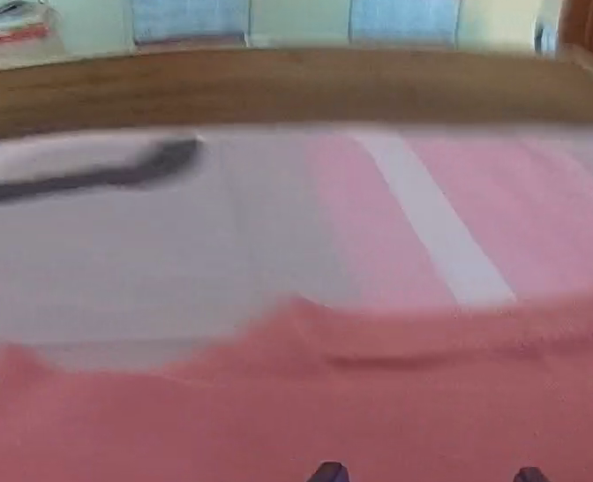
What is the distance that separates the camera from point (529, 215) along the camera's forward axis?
27.9 centimetres

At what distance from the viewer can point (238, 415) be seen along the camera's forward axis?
0.587 feet

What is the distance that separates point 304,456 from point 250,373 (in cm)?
3.5

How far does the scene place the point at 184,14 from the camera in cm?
221.0

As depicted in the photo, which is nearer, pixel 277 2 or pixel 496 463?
pixel 496 463

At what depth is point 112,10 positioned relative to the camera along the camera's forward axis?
7.095 feet

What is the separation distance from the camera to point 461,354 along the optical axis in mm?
201

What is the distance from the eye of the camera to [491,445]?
0.167m

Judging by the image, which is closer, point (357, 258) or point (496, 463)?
point (496, 463)

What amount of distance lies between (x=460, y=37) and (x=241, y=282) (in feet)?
7.809

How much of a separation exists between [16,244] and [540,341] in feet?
0.683

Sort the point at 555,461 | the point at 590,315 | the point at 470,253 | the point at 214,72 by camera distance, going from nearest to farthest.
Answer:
the point at 555,461 → the point at 590,315 → the point at 470,253 → the point at 214,72

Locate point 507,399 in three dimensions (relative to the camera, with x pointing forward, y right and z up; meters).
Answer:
(0.184, 0.062, -0.047)

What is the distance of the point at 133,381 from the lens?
0.622 ft

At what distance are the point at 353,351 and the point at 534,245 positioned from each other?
10.4 cm

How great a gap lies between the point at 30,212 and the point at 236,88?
1.268 m

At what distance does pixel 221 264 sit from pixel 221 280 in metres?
0.010

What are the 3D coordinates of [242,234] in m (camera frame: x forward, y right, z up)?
(0.263, -0.022, 0.003)

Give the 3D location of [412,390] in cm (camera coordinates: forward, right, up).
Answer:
(18.8, 3.4, -4.4)

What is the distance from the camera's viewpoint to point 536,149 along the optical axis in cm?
33.9

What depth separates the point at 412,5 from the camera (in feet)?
7.557

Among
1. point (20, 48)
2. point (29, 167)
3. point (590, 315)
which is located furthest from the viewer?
point (20, 48)

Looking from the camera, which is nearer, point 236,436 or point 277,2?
point 236,436
